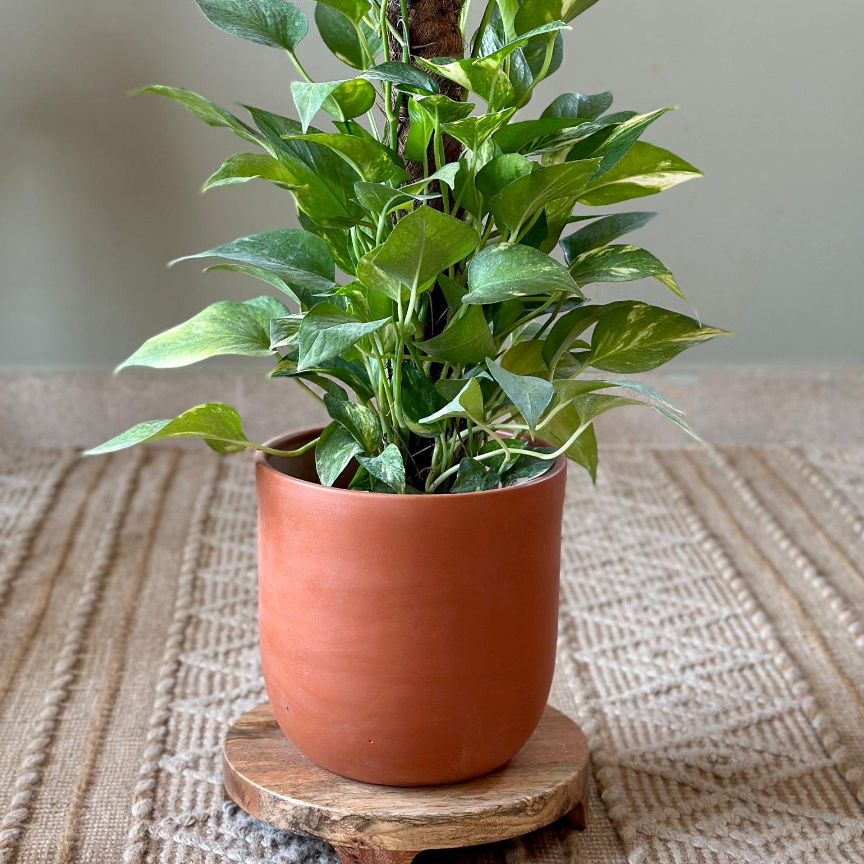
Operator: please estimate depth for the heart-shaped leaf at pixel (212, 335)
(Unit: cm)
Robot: 118.6 cm
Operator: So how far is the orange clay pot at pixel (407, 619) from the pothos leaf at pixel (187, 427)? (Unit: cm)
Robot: 19.1 cm
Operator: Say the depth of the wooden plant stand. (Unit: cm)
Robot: 116.1 cm
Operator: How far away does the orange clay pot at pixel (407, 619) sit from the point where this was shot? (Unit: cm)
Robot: 115.4 cm
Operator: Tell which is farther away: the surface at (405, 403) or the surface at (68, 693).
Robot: the surface at (68, 693)
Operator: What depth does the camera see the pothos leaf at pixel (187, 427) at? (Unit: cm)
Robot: 114.4 cm
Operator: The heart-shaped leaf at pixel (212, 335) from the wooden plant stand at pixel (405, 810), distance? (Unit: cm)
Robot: 33.9 cm
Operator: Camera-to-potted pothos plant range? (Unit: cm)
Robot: 111.1 cm
